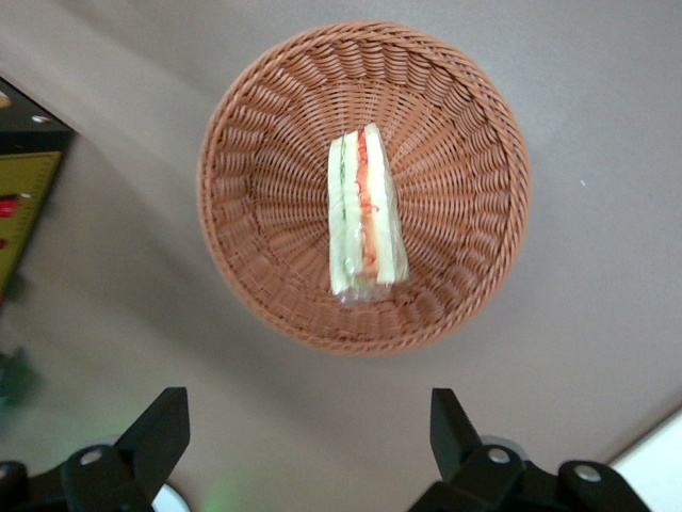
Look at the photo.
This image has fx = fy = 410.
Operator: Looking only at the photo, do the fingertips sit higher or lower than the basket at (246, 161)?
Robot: Lower.
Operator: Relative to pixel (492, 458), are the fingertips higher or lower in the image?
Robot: Higher.
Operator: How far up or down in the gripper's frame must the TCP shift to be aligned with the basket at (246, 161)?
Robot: Up 10.8 centimeters.
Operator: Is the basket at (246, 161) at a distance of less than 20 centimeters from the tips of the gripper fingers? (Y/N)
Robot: N.
